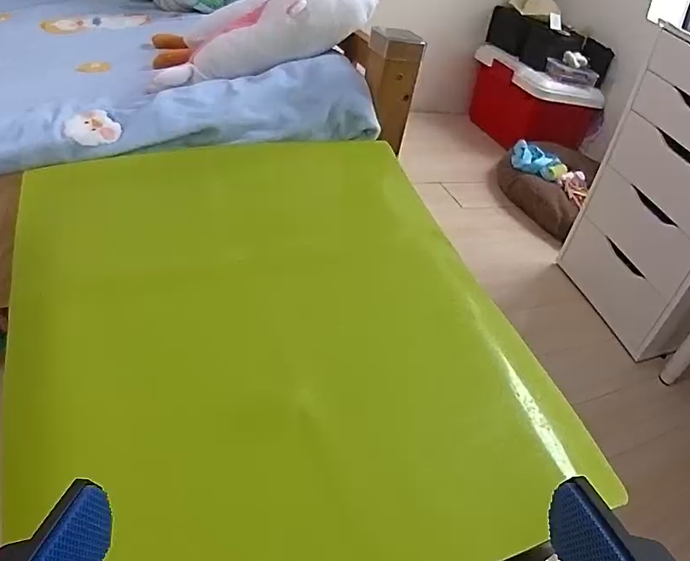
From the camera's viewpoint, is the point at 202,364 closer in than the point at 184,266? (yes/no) Yes.
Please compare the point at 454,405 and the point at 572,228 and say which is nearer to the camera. The point at 454,405.
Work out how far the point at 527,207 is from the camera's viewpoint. About 58.1 inches.
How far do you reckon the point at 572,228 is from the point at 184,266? About 41.4 inches.
